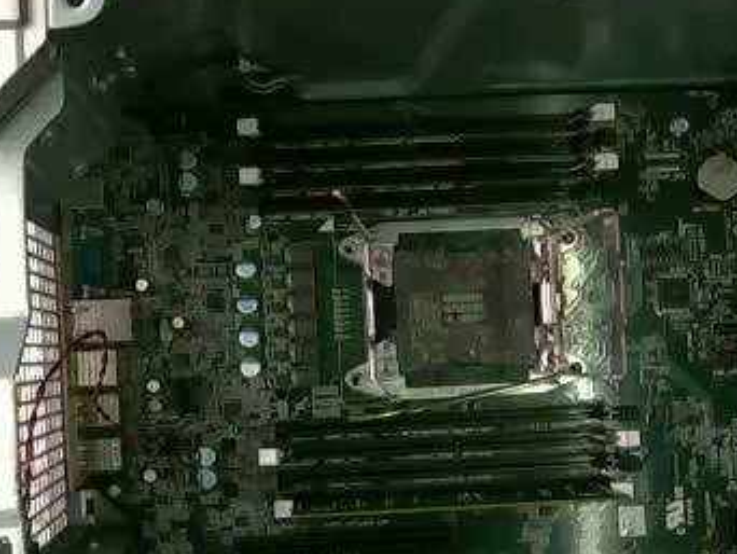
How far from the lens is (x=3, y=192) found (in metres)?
0.22

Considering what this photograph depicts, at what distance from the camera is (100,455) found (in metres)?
0.33

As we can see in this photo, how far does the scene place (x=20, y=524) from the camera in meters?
0.20

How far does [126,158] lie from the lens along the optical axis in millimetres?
358

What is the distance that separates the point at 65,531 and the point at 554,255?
0.23 meters

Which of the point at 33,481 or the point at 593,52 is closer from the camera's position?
the point at 33,481

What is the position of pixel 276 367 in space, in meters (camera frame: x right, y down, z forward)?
(-0.039, 0.038, 0.358)

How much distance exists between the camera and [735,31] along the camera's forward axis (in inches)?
12.66

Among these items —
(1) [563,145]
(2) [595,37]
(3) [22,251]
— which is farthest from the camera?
(1) [563,145]

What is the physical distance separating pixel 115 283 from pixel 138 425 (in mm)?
60

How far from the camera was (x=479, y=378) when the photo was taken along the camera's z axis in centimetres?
36.9

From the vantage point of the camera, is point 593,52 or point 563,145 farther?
point 563,145

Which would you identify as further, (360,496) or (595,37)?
(360,496)

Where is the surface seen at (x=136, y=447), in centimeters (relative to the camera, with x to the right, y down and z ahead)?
(-9.6, 7.1, 34.4)

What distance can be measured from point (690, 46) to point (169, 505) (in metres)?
0.27

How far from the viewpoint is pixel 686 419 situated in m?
0.38

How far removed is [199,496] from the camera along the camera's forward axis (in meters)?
0.35

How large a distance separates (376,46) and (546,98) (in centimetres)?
10.5

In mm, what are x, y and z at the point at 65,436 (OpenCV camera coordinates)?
(-114, 60, 310)

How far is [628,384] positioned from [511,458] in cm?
6.0

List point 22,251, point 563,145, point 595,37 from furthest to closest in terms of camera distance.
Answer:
point 563,145 → point 595,37 → point 22,251

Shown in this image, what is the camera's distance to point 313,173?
36.6 centimetres

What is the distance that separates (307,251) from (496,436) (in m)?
0.11
